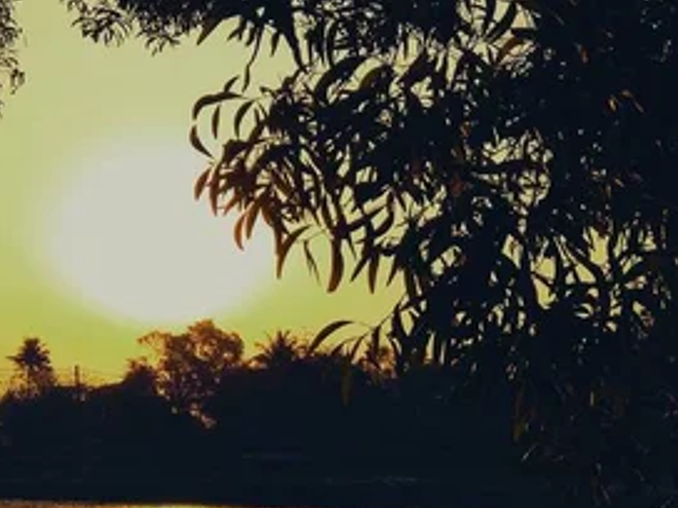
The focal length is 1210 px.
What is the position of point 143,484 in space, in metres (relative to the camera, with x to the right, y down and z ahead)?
(-10.09, 12.00, 63.80)

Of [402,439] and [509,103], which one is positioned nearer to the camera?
[509,103]

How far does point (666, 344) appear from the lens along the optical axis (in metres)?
4.99

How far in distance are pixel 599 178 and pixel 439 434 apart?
61454 mm

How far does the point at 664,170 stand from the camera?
4.65 meters

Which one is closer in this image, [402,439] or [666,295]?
[666,295]

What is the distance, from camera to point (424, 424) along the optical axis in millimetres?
65481

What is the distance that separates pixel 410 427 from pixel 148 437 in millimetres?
17963

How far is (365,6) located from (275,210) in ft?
3.75

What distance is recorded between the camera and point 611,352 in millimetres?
4859

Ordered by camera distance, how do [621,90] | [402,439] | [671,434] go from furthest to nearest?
[402,439]
[671,434]
[621,90]

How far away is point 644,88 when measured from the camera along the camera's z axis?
4.65 metres

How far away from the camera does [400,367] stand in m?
4.80

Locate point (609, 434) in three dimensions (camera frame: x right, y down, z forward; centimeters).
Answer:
(144, 97, 634)

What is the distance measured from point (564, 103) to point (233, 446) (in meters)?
71.4

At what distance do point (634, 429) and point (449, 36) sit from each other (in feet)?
7.68

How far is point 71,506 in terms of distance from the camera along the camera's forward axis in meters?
56.7

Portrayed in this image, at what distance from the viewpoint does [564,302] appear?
4816 millimetres

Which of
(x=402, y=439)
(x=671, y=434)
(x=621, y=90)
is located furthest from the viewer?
(x=402, y=439)

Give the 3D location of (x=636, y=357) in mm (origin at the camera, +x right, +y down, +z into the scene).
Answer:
(1251, 435, 4983)

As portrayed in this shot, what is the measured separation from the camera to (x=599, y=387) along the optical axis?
5076 millimetres

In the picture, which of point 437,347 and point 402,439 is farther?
point 402,439

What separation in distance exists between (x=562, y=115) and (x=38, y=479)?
64931 millimetres
